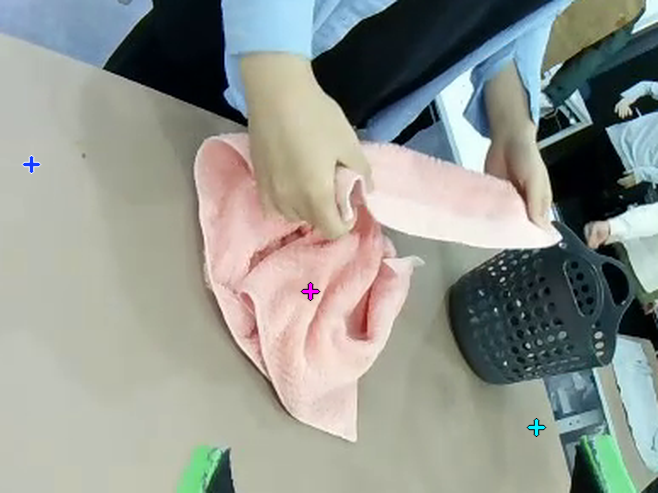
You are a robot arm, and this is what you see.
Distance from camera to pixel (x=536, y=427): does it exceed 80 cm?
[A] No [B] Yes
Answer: [B]
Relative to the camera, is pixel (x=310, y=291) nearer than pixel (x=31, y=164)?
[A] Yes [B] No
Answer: [B]
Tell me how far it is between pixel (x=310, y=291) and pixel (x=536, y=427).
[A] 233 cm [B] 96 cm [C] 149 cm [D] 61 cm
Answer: [D]
